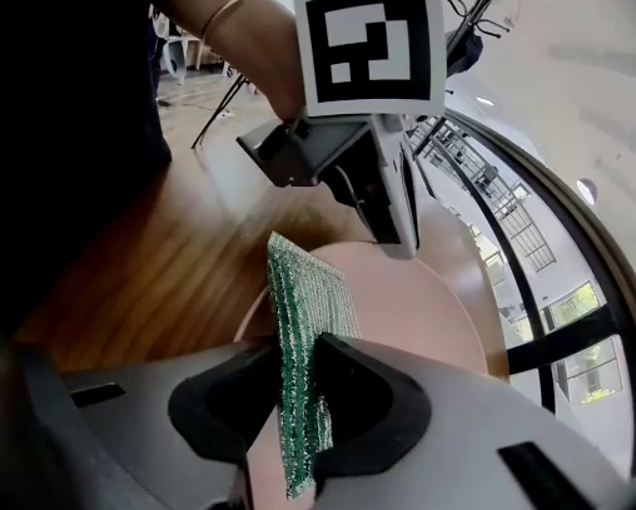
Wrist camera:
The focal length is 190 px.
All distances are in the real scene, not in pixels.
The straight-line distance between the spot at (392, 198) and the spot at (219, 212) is 5.8 in.
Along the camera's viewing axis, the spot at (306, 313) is 4.2 in out.
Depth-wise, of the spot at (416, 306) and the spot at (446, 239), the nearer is the spot at (416, 306).
